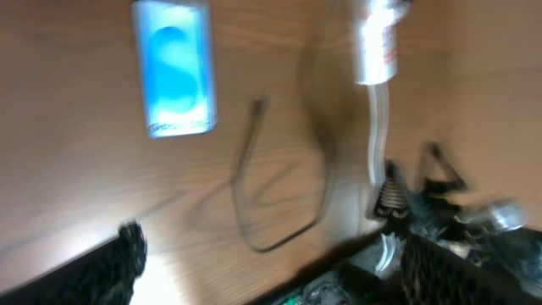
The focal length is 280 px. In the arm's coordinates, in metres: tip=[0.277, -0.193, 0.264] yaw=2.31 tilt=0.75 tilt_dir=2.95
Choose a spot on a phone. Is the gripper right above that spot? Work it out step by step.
Phone: pixel (172, 21)
Spot straight below the gripper: (129, 174)
Error right in the picture ≈ 0.045 m
Error up in the picture ≈ 0.180 m
Picture right, in the arm's axes = (cos(yaw), sin(yaw)) = (cos(2.31), sin(2.31)) = (-0.674, 0.739)
Picture up, in the arm's axes = (-sin(yaw), cos(yaw)) = (-0.739, -0.674)
Move = error right * picture right + error up * picture up = 0.045 * (-0.674, 0.739) + 0.180 * (-0.739, -0.674) = (-0.163, -0.088) m
Goal = tip + move = (0.277, -0.193) + (-0.163, -0.088) = (0.114, -0.281) m
Distance to move = sqrt((-0.163)^2 + (-0.088)^2) = 0.185 m
Lined up (within 0.02 m)? 0.185 >= 0.02, so no
